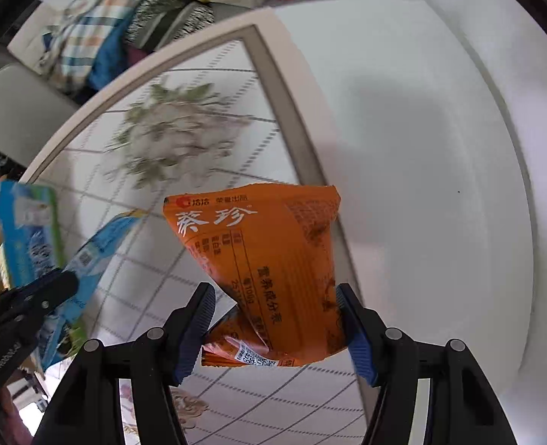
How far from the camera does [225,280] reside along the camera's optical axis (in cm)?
8.3

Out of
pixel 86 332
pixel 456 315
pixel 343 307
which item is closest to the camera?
pixel 343 307

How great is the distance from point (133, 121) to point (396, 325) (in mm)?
357

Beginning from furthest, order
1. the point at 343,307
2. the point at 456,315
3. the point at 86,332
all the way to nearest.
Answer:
the point at 86,332 → the point at 456,315 → the point at 343,307

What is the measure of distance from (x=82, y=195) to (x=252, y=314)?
0.953ft

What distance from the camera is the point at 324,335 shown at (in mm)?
84

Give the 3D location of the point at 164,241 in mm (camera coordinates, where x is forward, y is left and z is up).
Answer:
(214, 108, -19)

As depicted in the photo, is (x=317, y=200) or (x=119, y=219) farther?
(x=119, y=219)

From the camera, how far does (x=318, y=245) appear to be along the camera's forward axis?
0.092 metres

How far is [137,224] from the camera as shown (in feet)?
0.709

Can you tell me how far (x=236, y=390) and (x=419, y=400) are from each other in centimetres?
23.1

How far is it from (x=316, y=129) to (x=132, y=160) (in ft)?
0.639

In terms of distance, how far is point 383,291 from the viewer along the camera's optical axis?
19.3cm

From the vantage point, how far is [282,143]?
0.658 feet

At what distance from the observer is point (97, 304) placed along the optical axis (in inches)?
8.94

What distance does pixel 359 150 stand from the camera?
0.194 meters

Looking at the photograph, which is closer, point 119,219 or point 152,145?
point 119,219

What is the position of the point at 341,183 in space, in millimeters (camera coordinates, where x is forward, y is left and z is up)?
(196, -59, 34)

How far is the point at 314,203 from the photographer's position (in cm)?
10.2

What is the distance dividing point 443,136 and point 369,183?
10.9 cm

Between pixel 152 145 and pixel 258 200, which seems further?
pixel 152 145

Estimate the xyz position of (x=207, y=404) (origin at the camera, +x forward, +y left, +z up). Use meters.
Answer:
(0.213, 0.082, -0.222)

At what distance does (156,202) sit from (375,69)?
0.871 feet
